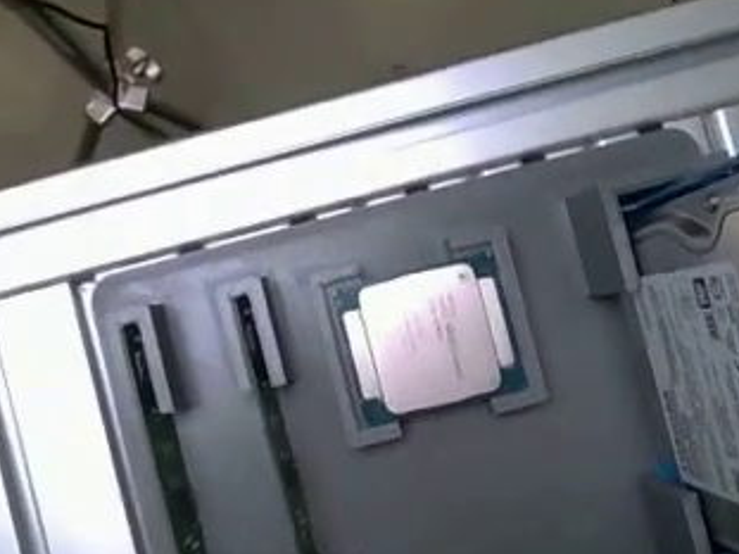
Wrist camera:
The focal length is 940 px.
> Is the spot at pixel (281,84) nearer than 300 centimeters to the camera or not?
yes
> Has the CPU at (428,338) got more than 50 centimeters of space between it and the camera?
no
> Which one is less deep in the scene, the spot at pixel (60,139) or the spot at pixel (348,165)?
the spot at pixel (348,165)
> How far from the CPU at (428,338) is the spot at pixel (153,67)?
58.4 centimeters
> How far from the camera would you say the spot at pixel (428,136) is?
32.5 centimeters
